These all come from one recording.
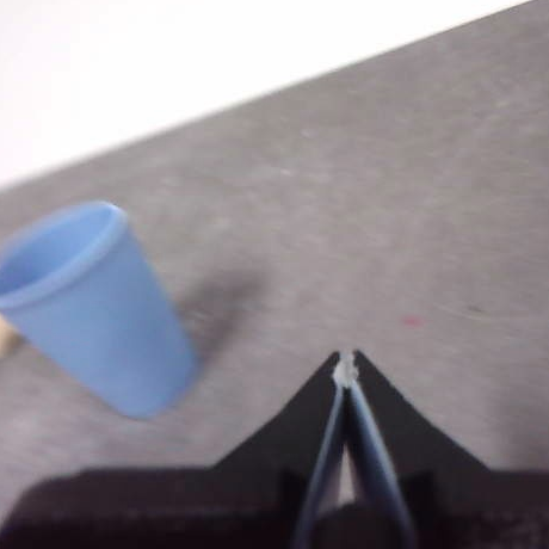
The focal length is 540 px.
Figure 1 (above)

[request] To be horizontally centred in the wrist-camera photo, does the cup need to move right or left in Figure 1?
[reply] right
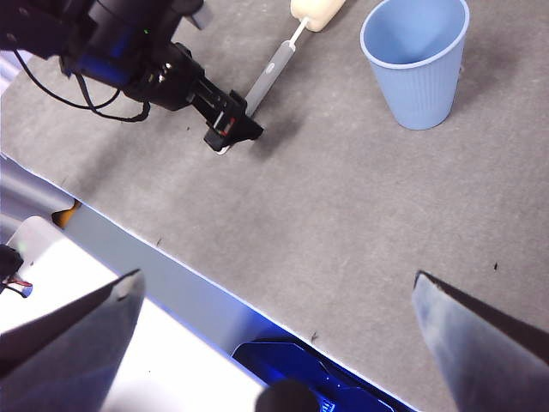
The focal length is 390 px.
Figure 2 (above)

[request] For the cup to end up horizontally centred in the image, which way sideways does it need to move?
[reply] left
